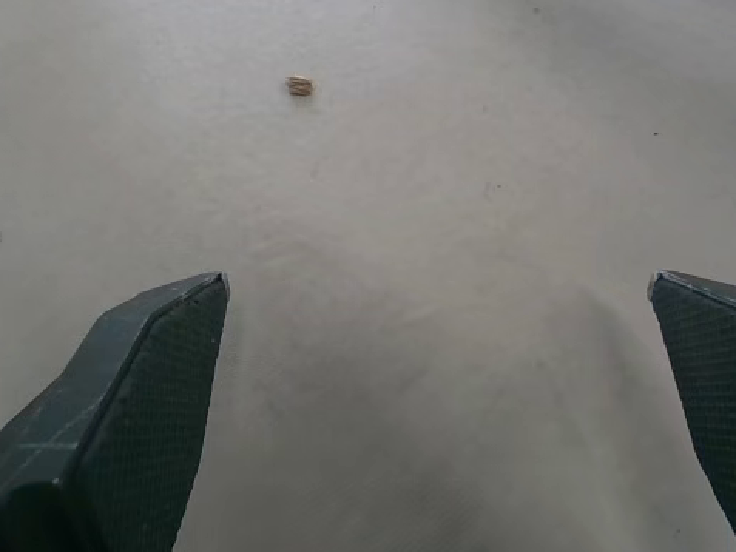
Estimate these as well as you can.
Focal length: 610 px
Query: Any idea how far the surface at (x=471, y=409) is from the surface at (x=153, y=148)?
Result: Close to 9.2 cm.
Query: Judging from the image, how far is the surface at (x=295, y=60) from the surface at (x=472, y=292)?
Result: Best guess: 8.2 cm.
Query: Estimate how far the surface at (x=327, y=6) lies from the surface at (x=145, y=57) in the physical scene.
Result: Roughly 5.2 cm.
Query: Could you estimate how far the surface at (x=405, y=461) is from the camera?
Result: Its depth is about 10.2 cm.
